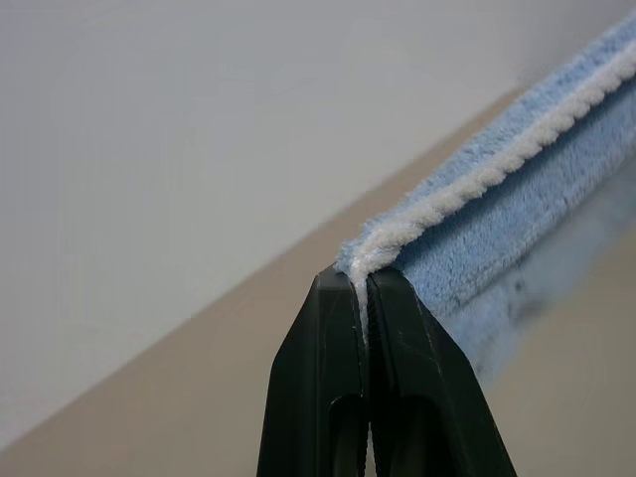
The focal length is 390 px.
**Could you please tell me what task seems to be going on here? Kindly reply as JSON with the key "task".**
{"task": "gripping a cloth by its edge"}

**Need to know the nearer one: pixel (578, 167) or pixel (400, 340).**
Pixel (400, 340)

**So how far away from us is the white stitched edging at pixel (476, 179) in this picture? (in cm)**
9.5 cm

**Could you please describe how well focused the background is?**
The background is blurry and out of focus.

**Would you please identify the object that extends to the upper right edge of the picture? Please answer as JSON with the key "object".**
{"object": "light blue towel or cloth with white edging"}

